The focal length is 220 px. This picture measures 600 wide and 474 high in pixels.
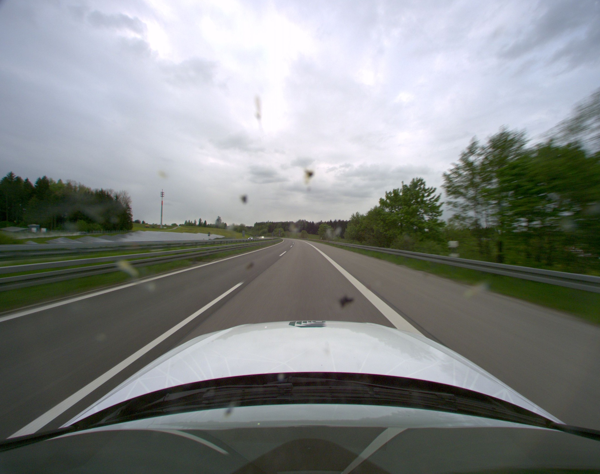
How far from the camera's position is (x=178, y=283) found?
7.83 metres

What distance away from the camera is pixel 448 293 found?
19.3 feet

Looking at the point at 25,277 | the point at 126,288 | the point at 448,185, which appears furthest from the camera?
the point at 448,185

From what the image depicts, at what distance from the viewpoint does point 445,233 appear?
28.3 meters

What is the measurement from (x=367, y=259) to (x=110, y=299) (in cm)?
1293

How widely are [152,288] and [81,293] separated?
1723 millimetres

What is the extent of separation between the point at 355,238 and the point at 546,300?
140ft

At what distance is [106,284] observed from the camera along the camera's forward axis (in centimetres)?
730

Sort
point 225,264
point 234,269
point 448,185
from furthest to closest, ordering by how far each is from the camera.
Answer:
point 448,185, point 225,264, point 234,269

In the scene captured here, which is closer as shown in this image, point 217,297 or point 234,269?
point 217,297

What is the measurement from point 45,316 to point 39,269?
3.16 metres

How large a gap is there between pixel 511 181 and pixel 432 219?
1738 cm

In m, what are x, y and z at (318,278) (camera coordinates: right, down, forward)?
(0.54, 1.56, 8.30)

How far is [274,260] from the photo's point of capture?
1530 cm

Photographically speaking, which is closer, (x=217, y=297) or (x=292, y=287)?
(x=217, y=297)

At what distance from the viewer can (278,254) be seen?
21833mm

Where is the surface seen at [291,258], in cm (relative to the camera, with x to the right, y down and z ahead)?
(-97, 168, 1670)

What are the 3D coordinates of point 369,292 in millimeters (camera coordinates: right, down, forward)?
(1765, 1524, 6103)

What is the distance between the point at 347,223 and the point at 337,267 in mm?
46585

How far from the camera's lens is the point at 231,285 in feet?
23.5

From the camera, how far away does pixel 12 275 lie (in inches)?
225

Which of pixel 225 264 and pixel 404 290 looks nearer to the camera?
pixel 404 290

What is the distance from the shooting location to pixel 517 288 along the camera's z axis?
5.66 meters
